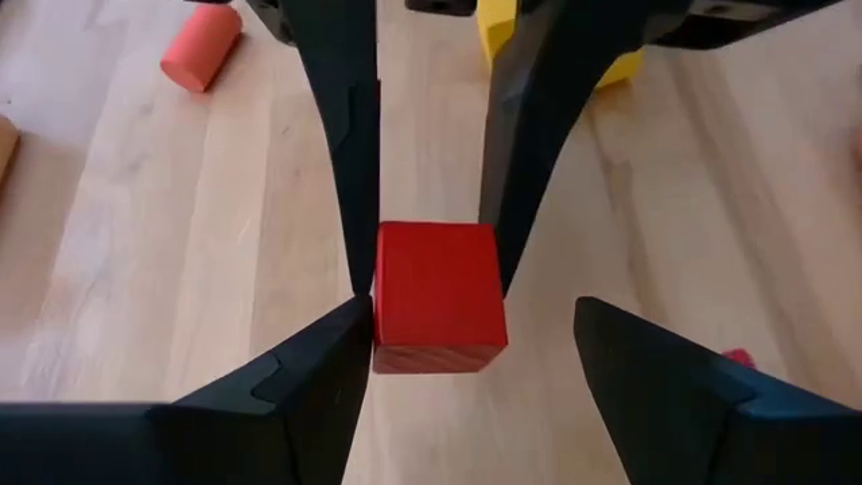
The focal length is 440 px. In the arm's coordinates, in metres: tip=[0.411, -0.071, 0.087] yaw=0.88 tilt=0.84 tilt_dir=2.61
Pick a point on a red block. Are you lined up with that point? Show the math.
Red block: pixel (438, 290)
Spot straight below the gripper: (474, 323)
Offset right in the picture ≈ -0.007 m
Offset up in the picture ≈ 0.003 m
Picture right, in the arm's axes = (cos(yaw), sin(yaw)) = (cos(0.88), sin(0.88)) = (0.637, 0.771)
Picture up, in the arm's axes = (-sin(yaw), cos(yaw)) = (-0.771, 0.637)
Move = offset right × picture right + offset up × picture up = -0.007 × (0.637, 0.771) + 0.003 × (-0.771, 0.637) = (-0.007, -0.003) m
New position = tip + move = (0.411, -0.071) + (-0.007, -0.003) = (0.404, -0.074) m
Distance to move = √((-0.007)² + (-0.003)²) = 0.008 m
Lined up (within 0.02 m)? 0.008 < 0.02, so yes
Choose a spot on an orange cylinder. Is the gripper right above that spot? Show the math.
Orange cylinder: pixel (198, 49)
Spot straight below the gripper: (474, 323)
Offset right in the picture ≈ -0.180 m
Offset up in the picture ≈ 0.215 m
Picture right, in the arm's axes = (cos(yaw), sin(yaw)) = (cos(0.88), sin(0.88)) = (0.637, 0.771)
Picture up, in the arm's axes = (-sin(yaw), cos(yaw)) = (-0.771, 0.637)
Move = offset right × picture right + offset up × picture up = -0.180 × (0.637, 0.771) + 0.215 × (-0.771, 0.637) = (-0.280, -0.002) m
New position = tip + move = (0.411, -0.071) + (-0.280, -0.002) = (0.131, -0.073) m
Distance to move = √((-0.280)² + (-0.002)²) = 0.280 m
Lined up (within 0.02 m)? 0.280 ≥ 0.02, so no
